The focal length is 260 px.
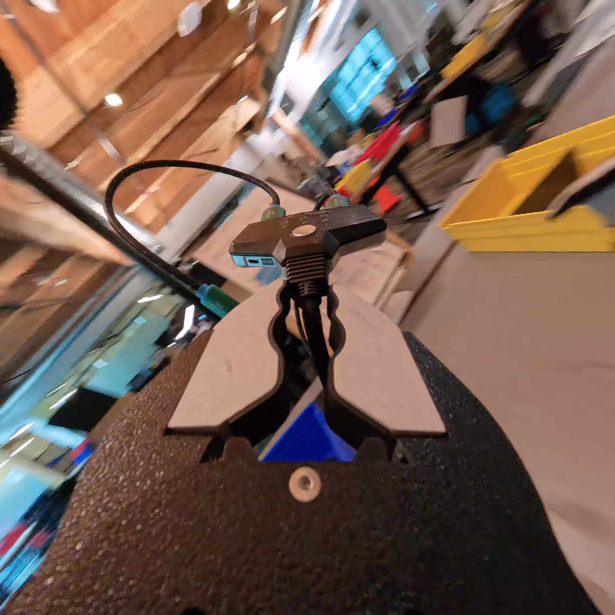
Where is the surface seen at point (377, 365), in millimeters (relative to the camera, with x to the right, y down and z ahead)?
(22, 18, 80)

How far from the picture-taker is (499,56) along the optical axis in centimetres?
432.0

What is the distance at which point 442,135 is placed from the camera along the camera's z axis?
304.5cm

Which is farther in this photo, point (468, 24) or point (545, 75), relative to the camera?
point (468, 24)

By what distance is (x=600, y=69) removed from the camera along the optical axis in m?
0.73

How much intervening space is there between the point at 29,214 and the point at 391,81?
523.5 centimetres

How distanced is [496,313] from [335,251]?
1.493 ft

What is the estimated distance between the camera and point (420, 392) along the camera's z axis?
7.1 centimetres

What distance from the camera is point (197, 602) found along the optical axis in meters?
0.04

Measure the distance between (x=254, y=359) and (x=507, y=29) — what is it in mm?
3702

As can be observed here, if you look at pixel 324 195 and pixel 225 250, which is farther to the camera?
pixel 225 250

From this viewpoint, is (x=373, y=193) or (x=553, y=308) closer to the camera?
(x=553, y=308)

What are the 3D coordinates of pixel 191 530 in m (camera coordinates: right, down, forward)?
(-0.020, 0.037, 0.043)

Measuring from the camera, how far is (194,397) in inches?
2.75

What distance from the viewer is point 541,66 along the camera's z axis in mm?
2947

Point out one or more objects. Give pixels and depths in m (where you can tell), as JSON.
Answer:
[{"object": "yellow bin", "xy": [532, 213]}, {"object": "black T-shaped HDMI switch", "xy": [307, 233], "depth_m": 0.151}, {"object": "free green plug", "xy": [216, 299], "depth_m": 0.157}]

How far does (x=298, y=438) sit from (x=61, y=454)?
624.3 cm

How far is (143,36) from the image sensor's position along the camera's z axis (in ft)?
8.39
